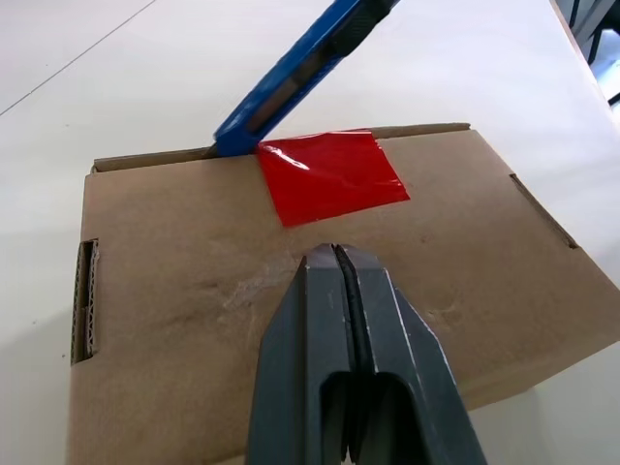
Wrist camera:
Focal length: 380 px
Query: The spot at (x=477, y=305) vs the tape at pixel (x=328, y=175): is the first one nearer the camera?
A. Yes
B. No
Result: A. Yes
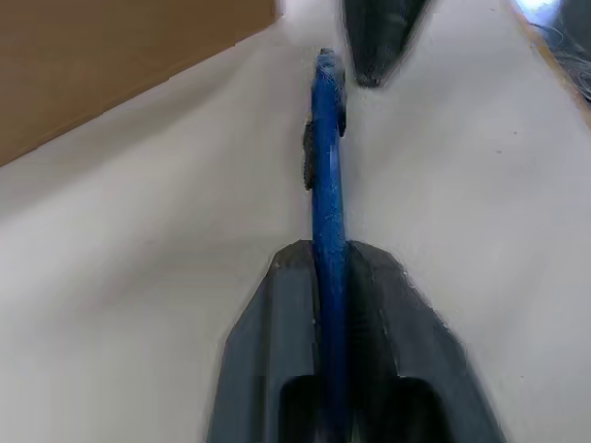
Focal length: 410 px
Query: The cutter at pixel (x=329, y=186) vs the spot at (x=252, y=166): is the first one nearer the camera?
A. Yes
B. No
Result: A. Yes
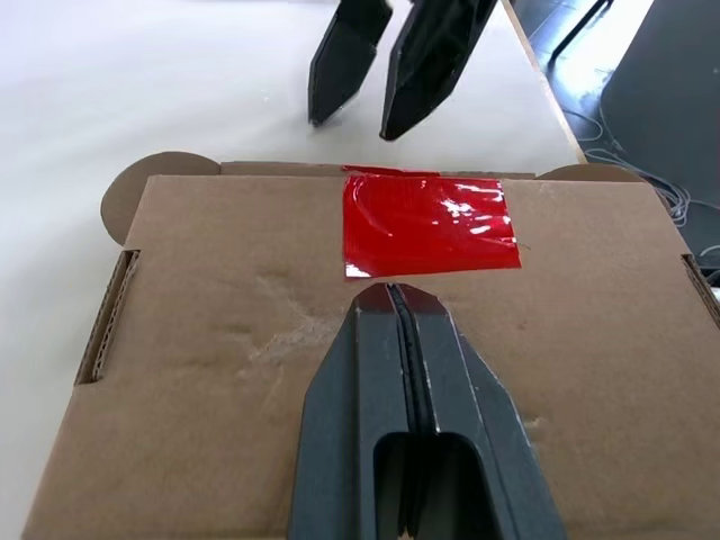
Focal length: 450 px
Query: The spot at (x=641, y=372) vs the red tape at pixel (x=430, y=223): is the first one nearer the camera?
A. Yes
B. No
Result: A. Yes
